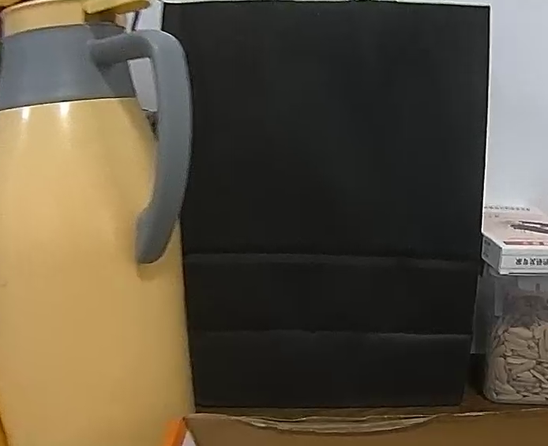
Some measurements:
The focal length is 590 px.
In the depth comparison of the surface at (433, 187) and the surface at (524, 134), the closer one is the surface at (433, 187).
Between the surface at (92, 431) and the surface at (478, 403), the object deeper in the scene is the surface at (478, 403).
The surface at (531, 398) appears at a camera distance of 45.0 centimetres.
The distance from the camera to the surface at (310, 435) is 31.9 centimetres.
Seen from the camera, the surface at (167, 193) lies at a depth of 30.2 centimetres.
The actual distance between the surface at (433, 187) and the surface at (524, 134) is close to 17.3 centimetres.
